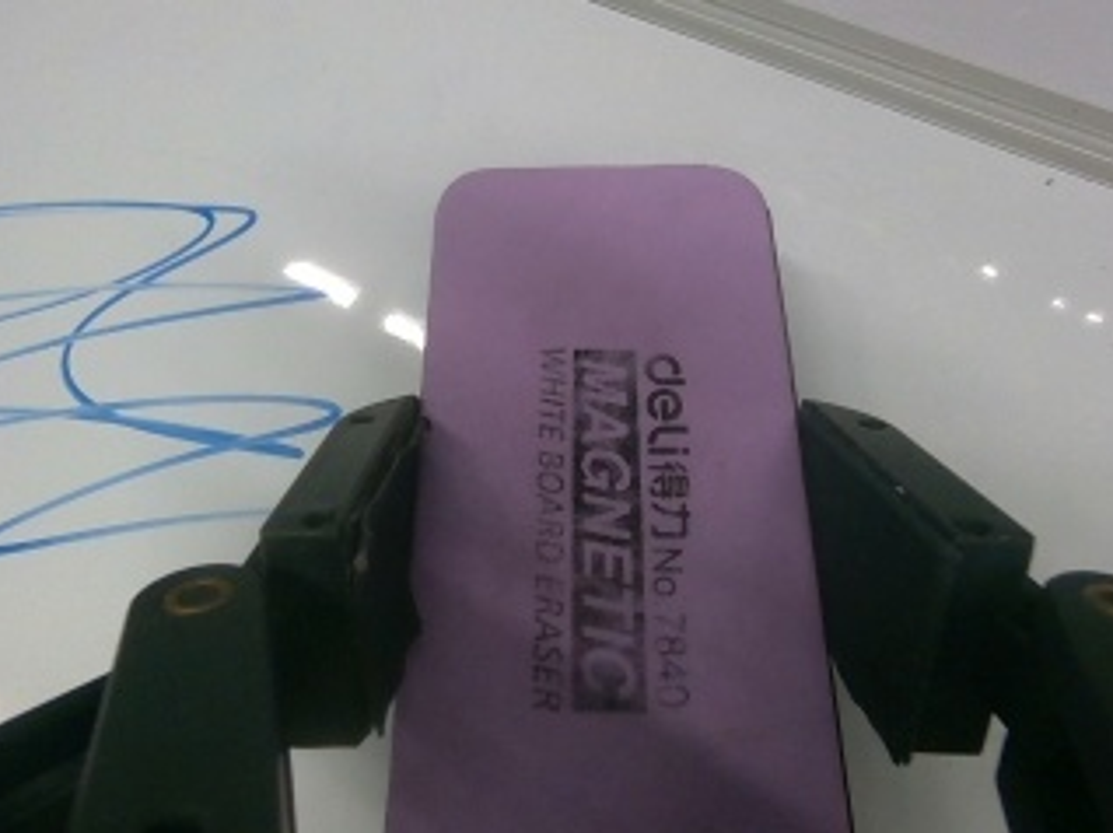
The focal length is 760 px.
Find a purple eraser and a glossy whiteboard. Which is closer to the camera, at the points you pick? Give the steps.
Purple eraser: at (617, 705), depth ≈ 7.9 cm
Glossy whiteboard: at (75, 166), depth ≈ 15.8 cm
Comparison: 7.9 < 15.8
Closer to the camera: purple eraser
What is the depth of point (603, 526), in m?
0.086
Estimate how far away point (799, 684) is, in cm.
7.9
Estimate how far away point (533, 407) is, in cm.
9.1
